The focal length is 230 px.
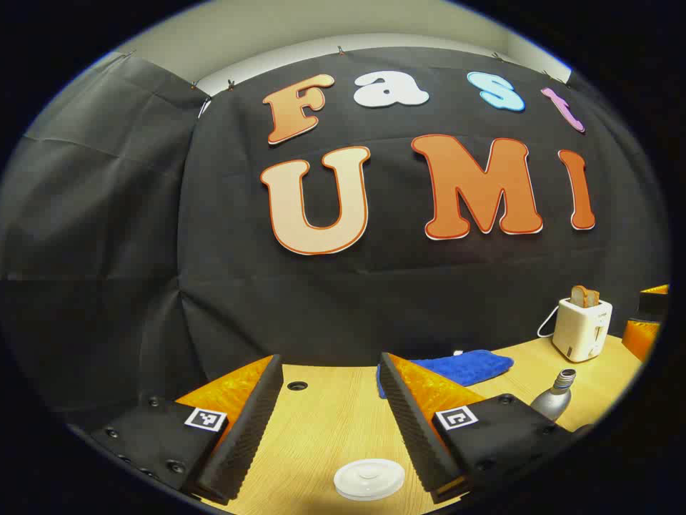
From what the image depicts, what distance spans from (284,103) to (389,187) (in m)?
0.528

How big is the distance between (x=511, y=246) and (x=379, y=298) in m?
0.401

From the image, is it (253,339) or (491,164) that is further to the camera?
(253,339)

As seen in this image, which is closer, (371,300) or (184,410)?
(184,410)

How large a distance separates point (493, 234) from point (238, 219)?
0.722 m

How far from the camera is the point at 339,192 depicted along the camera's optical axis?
0.578 meters

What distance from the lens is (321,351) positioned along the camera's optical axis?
2.069 feet

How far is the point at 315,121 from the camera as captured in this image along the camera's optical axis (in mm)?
595

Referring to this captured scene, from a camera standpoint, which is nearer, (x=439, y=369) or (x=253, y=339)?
(x=439, y=369)

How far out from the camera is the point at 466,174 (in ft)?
1.603

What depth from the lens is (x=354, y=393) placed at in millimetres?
473

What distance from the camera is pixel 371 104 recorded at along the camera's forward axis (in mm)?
544

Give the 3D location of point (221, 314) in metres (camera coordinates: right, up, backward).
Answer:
(-0.371, -0.198, -0.615)

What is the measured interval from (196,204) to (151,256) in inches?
9.55

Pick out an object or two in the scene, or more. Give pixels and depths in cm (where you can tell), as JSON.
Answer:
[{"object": "toaster", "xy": [581, 327]}, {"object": "white lid", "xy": [369, 478]}, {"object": "bottle", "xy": [554, 397]}, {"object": "blue cloth", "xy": [461, 366], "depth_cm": 47.7}]

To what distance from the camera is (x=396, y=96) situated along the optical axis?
1.716ft

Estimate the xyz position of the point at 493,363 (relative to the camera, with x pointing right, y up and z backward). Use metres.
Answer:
(0.399, -0.304, -0.441)

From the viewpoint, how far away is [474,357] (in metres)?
0.505
